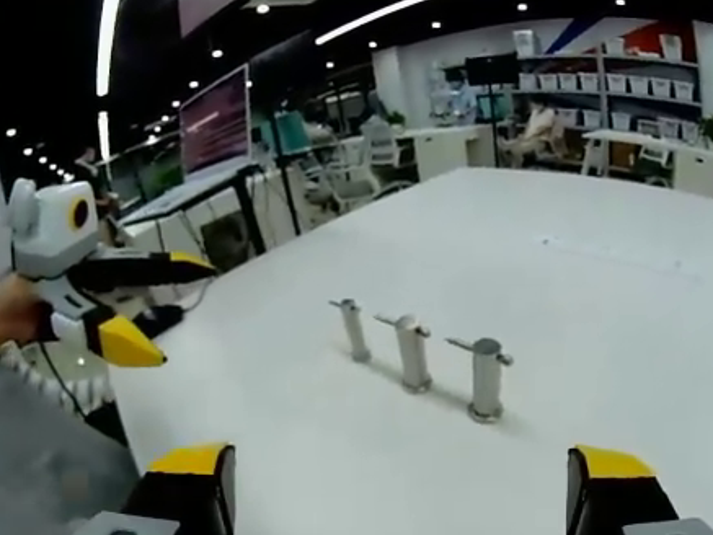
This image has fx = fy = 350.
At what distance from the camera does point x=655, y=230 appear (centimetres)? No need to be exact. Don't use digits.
forty-five centimetres

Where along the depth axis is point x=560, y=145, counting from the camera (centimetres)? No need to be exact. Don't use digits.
three hundred seventy-six centimetres

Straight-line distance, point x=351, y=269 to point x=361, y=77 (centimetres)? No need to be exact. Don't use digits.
six hundred sixty-two centimetres

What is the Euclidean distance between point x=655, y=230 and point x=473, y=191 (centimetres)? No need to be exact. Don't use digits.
forty-seven centimetres

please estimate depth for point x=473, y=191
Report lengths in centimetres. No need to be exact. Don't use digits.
eighty-three centimetres

